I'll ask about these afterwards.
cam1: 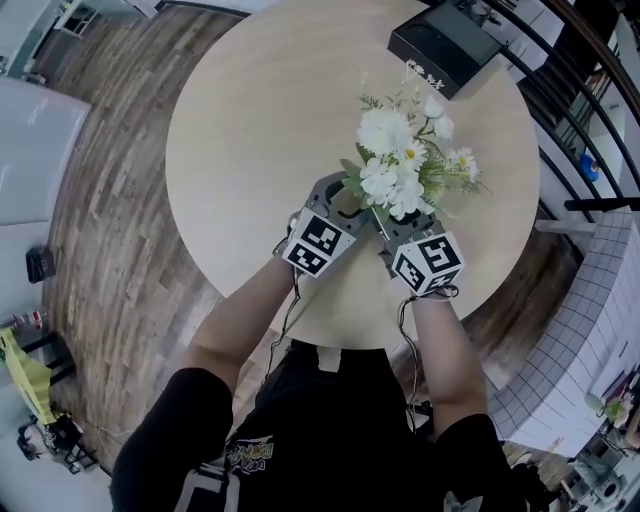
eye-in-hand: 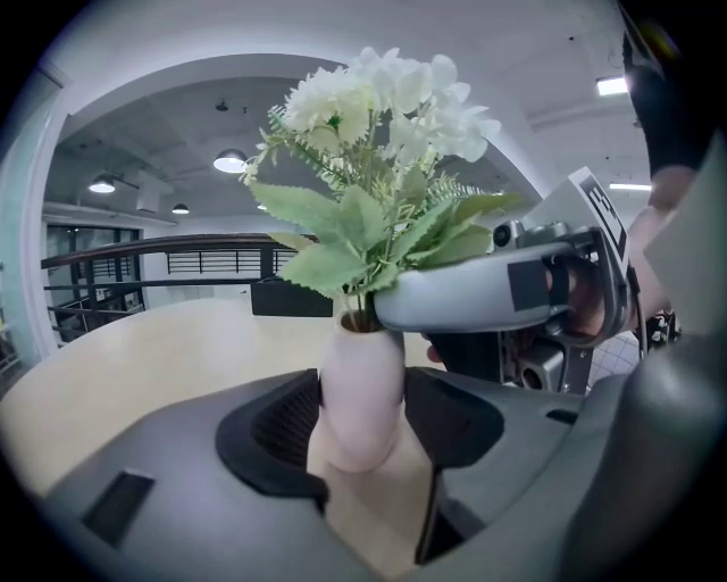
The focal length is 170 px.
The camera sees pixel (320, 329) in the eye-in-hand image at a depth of 36cm.
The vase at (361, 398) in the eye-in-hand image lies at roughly 8cm from the camera.
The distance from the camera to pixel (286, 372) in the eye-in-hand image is 21cm.
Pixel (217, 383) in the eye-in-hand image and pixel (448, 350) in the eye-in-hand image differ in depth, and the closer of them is pixel (448, 350) in the eye-in-hand image.
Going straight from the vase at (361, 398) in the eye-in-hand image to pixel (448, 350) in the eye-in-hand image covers 7cm.
